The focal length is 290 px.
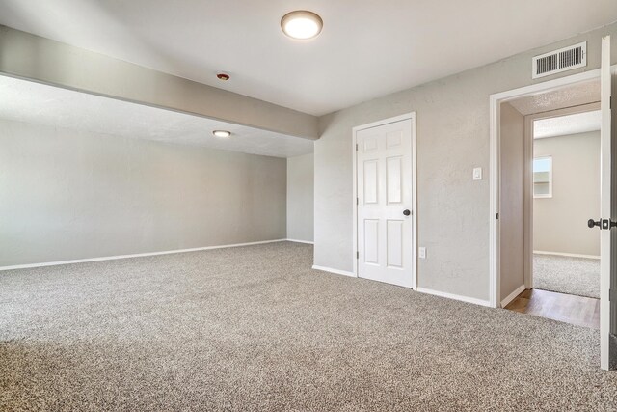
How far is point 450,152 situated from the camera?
3.09m

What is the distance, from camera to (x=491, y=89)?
110 inches

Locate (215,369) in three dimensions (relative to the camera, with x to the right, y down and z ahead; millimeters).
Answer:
(-556, 973, 1737)

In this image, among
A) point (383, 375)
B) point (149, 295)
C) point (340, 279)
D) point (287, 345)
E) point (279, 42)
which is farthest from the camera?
point (340, 279)

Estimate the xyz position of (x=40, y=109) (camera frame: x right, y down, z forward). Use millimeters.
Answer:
(-3791, -1361, 4105)

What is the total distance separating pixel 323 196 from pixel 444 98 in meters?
2.07

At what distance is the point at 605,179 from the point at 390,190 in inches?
79.9

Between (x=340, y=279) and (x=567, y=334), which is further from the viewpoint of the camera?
(x=340, y=279)

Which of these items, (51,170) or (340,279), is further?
(51,170)

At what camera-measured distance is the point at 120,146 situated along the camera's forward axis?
5.60 meters

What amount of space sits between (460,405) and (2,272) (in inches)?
237

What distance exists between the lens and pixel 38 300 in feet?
10.00

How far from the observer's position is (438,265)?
3182 mm

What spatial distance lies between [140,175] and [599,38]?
672cm

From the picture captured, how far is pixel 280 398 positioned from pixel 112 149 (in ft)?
18.9

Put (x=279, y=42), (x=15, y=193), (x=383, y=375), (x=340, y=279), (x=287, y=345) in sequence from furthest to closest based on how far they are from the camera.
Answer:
1. (x=15, y=193)
2. (x=340, y=279)
3. (x=279, y=42)
4. (x=287, y=345)
5. (x=383, y=375)

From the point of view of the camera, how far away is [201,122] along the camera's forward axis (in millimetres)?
4605

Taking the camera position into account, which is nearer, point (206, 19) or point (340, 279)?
point (206, 19)

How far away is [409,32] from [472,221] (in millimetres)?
1858

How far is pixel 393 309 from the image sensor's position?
274cm

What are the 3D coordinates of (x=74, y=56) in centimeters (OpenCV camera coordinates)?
(-203, -129, 252)

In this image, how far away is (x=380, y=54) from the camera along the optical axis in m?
2.65

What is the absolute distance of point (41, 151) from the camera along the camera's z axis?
487 cm
